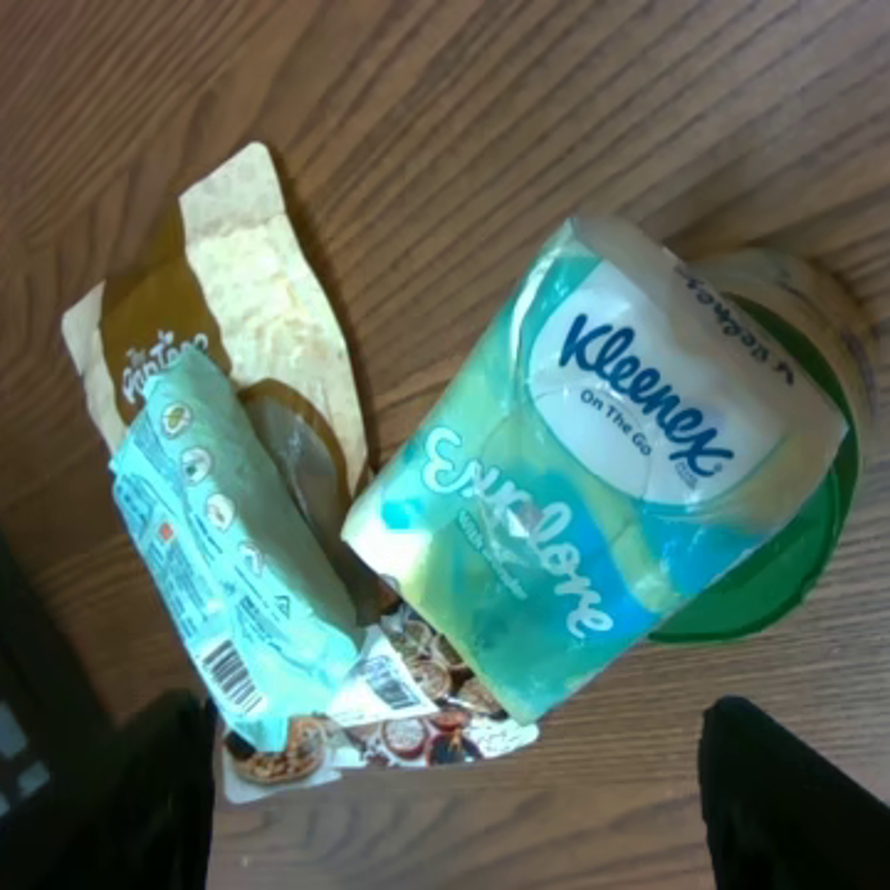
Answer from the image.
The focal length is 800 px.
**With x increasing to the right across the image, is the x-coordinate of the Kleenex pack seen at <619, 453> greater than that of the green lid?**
no

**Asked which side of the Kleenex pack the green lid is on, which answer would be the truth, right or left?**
right

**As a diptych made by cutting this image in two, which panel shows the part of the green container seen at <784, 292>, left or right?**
right

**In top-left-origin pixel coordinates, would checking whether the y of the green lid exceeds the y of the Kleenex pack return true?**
yes

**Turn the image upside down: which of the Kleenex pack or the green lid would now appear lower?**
the Kleenex pack

